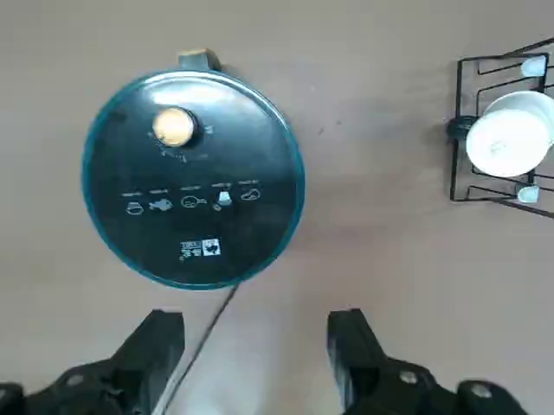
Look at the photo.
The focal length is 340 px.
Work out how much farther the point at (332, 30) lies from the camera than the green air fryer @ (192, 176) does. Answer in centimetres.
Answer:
About 20.5 centimeters
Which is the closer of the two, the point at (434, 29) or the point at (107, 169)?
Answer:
The point at (107, 169)
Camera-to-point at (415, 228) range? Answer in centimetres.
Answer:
About 58.3 centimeters
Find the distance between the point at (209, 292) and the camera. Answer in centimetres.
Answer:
About 61.9 centimeters
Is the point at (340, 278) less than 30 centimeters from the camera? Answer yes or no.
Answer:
No
